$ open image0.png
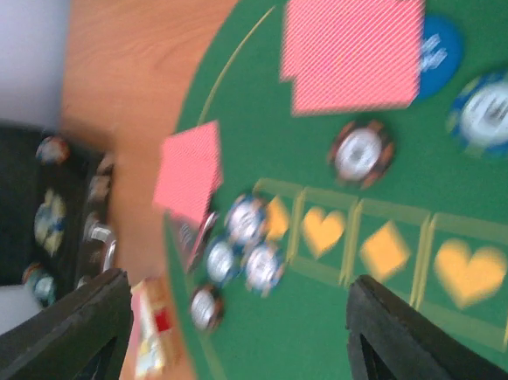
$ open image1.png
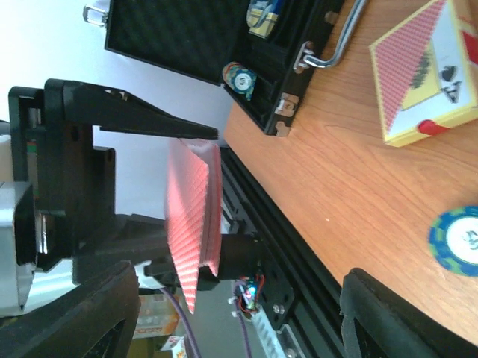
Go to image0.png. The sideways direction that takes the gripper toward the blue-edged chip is right.
